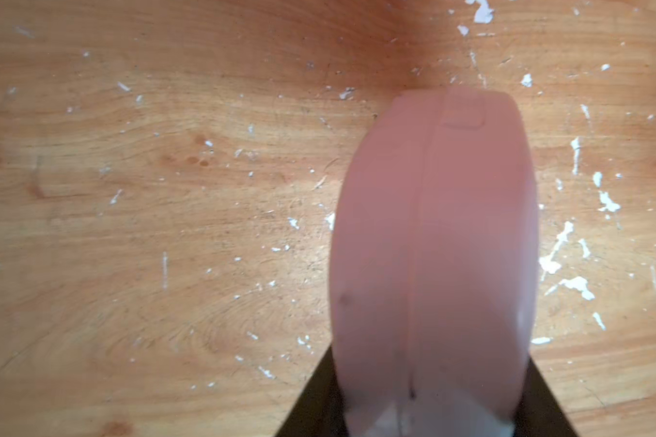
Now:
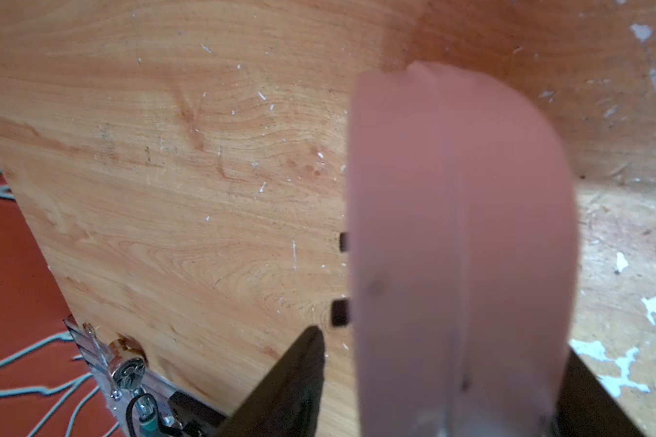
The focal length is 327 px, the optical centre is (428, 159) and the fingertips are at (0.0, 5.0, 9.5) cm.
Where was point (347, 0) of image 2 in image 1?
out of view
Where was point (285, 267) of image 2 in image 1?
[149, 291]
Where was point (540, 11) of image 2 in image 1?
[406, 15]
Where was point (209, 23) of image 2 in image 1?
[34, 3]
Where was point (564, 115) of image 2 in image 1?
[427, 83]
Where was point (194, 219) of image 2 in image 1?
out of view
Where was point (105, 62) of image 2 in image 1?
out of view
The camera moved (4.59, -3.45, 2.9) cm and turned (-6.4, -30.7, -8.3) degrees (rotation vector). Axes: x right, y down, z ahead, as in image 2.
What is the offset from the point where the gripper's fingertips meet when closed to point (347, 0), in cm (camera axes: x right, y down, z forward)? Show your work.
Same point in image 1: out of view, so can't triangulate
Estimated depth: about 13.1 cm
Right of the camera: about -3.2 cm
Down from the camera: about -6.0 cm
From the fingertips = (right, down, depth) - fingertips = (-3.2, -6.0, 13.1) - (0.0, 5.0, 9.5) = (-3.2, -11.0, 3.6) cm
Between the fingers? no
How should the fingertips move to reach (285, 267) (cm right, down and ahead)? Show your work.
Same point in image 1: (149, 291)
Lens distortion: small
Without the rotation = (149, 291) rotated by (6.4, 30.7, 8.3) degrees = (366, 205)
Shift in x = 366 - 285 = 81 px
Pixels from centre = 366 - 428 = -62 px
Depth = (focal length * move right - pixels from centre * move ahead) / shift = (327 * 4.59 - (-62) * 2.9) / 81 = (1500.93 - (-179.8)) / 81 = 1680.73 / 81 = 20.7 cm
Right of the camera: about -9.1 cm
Down from the camera: about 6.4 cm
From the fingertips = (right, down, depth) - fingertips = (-9.1, 6.4, 20.7) - (0.0, 5.0, 9.5) = (-9.1, 1.4, 11.2) cm
Between the fingers? no
